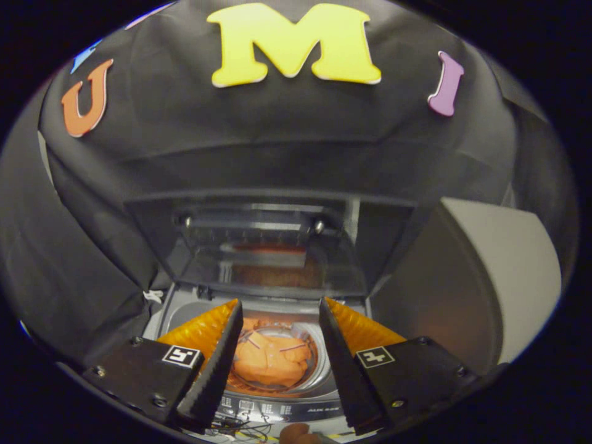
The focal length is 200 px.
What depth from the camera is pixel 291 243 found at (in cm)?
22.4

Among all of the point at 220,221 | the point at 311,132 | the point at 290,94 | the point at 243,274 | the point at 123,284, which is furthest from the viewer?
the point at 123,284

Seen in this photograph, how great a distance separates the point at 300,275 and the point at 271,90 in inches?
16.22

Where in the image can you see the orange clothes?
[271,361]

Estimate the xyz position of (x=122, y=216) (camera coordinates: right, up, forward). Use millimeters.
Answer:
(-701, 28, 573)

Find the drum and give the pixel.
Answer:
(310, 364)

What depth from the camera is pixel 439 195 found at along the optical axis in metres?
0.55

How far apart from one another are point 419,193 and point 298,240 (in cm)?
54.1

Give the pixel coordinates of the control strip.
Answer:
(280, 411)

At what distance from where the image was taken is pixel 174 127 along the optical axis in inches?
14.37

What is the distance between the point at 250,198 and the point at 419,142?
501 mm

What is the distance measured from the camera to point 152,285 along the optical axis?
876 millimetres

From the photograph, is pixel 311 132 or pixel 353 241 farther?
pixel 311 132

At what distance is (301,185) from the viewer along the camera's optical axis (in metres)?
0.53

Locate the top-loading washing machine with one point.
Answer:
(254, 309)

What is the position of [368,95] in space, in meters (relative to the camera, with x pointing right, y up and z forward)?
(0.168, 0.325, 0.333)

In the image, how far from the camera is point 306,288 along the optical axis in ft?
0.98

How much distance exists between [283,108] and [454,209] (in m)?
0.39

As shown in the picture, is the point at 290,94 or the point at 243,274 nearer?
the point at 243,274

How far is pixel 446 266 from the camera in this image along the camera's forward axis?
0.558 feet

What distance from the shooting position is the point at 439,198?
1.832 ft
